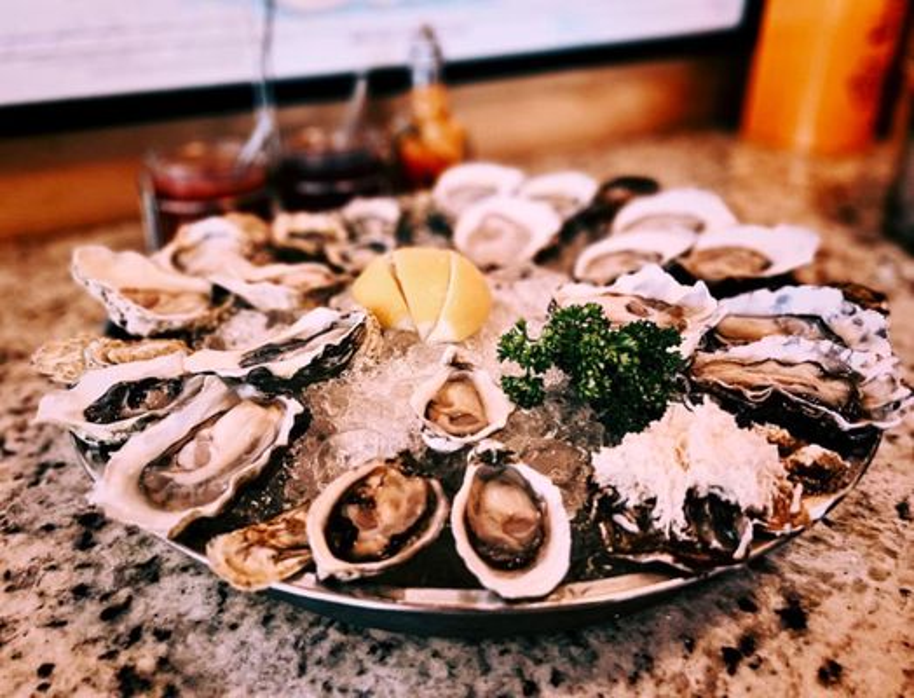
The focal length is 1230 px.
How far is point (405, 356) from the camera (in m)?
0.573
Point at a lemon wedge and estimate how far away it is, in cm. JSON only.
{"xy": [426, 294], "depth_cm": 59.7}
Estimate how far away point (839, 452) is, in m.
0.524
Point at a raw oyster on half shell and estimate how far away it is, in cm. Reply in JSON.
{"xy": [194, 459], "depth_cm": 52.3}
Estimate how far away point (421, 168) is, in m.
0.905
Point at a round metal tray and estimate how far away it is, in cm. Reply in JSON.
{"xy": [494, 606], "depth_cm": 45.6}
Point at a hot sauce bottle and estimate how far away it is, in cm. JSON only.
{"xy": [428, 119], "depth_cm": 89.6}
